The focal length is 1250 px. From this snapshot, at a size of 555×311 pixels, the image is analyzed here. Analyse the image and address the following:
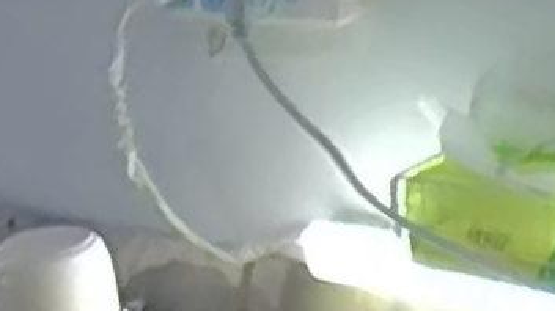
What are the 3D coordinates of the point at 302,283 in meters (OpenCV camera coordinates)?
(0.020, 0.104, 1.017)

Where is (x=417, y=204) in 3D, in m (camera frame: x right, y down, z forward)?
(0.092, 0.033, 0.820)

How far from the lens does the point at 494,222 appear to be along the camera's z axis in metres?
0.788

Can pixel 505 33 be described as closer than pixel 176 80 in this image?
Yes

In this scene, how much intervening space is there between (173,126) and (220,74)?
63 millimetres

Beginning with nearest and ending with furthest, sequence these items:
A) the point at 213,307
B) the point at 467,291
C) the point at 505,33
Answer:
the point at 505,33 < the point at 467,291 < the point at 213,307

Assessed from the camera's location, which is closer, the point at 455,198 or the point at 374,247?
the point at 455,198

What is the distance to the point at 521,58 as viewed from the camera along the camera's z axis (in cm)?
88.2

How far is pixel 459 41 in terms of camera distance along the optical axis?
893 millimetres

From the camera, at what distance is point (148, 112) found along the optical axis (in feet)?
3.404

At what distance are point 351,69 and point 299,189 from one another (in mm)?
309

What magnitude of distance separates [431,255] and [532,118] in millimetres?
134

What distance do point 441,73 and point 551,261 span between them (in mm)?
192

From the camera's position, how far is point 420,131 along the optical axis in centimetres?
90.1

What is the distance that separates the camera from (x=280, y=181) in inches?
47.40

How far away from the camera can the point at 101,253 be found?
93.5 cm

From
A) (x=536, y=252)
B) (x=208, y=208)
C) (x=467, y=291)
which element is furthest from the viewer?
(x=208, y=208)

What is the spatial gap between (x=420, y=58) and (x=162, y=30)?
0.226 meters

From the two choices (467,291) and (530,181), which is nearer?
(530,181)

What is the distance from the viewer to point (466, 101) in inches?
35.46

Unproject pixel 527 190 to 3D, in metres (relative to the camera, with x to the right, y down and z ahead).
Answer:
(0.157, 0.022, 0.779)

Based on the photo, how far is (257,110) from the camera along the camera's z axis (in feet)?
3.760

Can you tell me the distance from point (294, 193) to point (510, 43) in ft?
1.273
